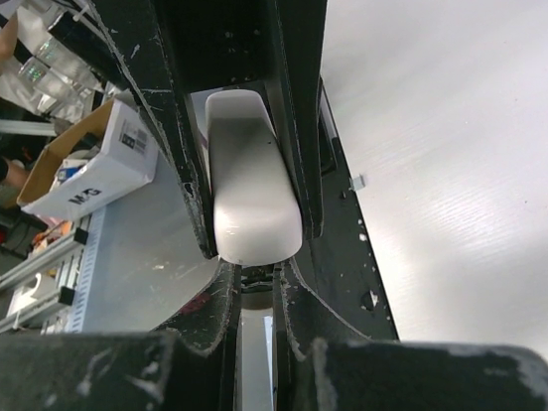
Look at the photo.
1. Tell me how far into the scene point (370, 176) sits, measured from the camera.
~41.9 cm
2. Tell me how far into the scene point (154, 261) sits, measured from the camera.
~56.7 cm
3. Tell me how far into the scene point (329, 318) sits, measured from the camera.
~8.4 cm
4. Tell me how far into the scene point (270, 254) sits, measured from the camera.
~12.0 cm
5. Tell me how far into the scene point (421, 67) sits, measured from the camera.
~44.8 cm
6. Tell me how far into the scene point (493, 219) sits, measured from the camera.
~32.3 cm
